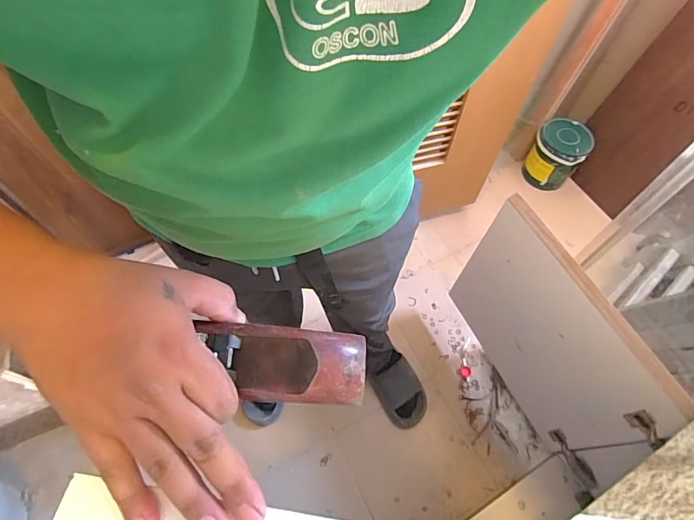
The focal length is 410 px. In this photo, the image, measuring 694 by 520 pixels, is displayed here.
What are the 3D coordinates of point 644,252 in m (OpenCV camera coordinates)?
(0.960, -0.030, 1.318)

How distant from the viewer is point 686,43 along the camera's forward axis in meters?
1.15

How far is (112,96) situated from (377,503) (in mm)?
1110

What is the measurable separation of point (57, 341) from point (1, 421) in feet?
3.34

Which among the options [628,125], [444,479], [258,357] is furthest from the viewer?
[628,125]

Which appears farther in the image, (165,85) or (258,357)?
(258,357)

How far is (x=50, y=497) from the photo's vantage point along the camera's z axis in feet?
3.49

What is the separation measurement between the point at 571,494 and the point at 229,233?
100.2cm

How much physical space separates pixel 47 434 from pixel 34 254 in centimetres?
116.4

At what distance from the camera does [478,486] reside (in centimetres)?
106.1

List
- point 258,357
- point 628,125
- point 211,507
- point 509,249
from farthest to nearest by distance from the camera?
point 628,125 > point 509,249 > point 258,357 > point 211,507

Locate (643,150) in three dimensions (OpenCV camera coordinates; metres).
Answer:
(0.981, -0.366, 1.322)

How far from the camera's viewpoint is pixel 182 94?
0.21 meters

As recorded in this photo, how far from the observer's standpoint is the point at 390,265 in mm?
622

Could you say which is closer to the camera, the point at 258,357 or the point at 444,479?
the point at 258,357

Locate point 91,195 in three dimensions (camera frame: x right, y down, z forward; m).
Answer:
(-0.647, -0.169, 1.052)

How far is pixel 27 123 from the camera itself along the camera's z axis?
0.87m

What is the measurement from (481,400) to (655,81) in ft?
3.72

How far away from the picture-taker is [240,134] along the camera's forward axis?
0.759ft

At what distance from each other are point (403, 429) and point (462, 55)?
3.632 ft

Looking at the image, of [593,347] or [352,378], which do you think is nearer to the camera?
[352,378]

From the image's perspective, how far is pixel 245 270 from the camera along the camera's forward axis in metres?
0.54

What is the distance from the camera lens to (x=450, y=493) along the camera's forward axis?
106.5cm
